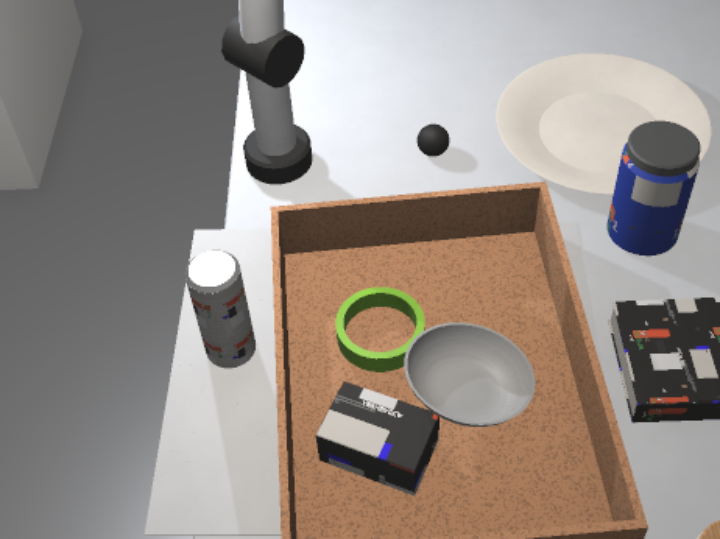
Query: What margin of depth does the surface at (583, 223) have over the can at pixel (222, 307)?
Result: ~191 mm.
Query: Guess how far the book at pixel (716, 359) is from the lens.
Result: ~972 mm.
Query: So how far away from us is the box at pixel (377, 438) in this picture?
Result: ~908 mm.
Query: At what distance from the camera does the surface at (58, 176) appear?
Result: ~2291 mm.
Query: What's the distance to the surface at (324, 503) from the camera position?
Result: ~921 mm.
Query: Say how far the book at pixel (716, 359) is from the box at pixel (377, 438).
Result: ~342 mm.
